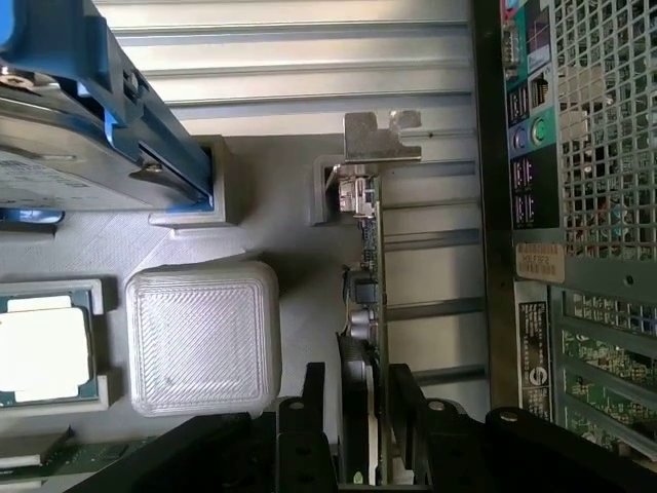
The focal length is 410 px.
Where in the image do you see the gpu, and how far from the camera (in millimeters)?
(369,309), 148 millimeters

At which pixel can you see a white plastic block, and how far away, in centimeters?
(203,337), 7.5 centimeters

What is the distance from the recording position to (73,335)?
0.192m

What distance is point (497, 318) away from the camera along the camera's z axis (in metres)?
0.215

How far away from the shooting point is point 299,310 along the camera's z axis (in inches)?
8.53

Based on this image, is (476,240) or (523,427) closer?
(523,427)

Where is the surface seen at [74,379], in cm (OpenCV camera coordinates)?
(-12.2, 6.2, 19.2)

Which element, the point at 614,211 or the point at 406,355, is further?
the point at 406,355

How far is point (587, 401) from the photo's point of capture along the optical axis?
0.217 meters

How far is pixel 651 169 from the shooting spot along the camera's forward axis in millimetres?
130

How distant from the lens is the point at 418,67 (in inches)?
8.96

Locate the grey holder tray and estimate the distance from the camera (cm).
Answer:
[278,227], 21.6 cm

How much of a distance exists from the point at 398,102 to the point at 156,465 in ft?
0.684

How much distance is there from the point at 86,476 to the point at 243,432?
137mm

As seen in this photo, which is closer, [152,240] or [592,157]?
[592,157]

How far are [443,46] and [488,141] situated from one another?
0.064 meters

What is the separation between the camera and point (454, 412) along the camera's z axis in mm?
104

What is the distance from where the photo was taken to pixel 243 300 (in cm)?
7.6

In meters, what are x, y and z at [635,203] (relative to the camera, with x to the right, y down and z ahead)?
(0.106, -0.016, 0.137)

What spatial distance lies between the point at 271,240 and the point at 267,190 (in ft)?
0.088
